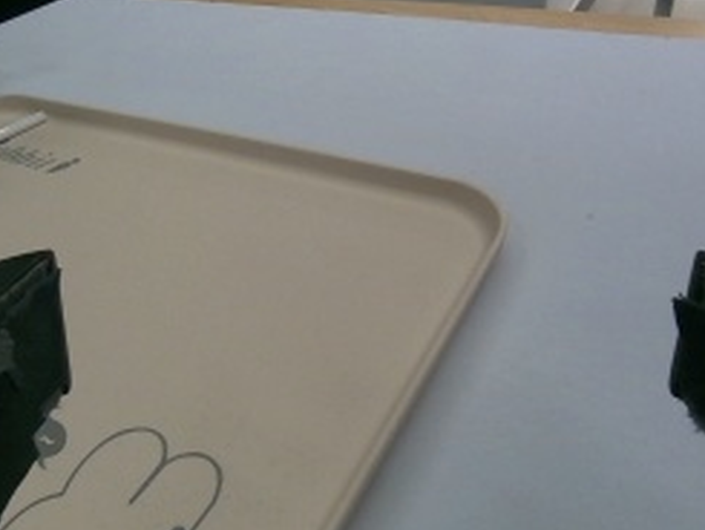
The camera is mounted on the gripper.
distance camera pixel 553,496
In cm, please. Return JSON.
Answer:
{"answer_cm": 18.4}
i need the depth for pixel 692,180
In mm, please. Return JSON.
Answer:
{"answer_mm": 299}
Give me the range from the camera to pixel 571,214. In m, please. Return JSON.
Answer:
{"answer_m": 0.285}
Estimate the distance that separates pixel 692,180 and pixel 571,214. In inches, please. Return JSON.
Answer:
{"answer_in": 2.5}
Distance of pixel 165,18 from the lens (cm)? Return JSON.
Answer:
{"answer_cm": 54.9}
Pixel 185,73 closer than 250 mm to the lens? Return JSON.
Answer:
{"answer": false}
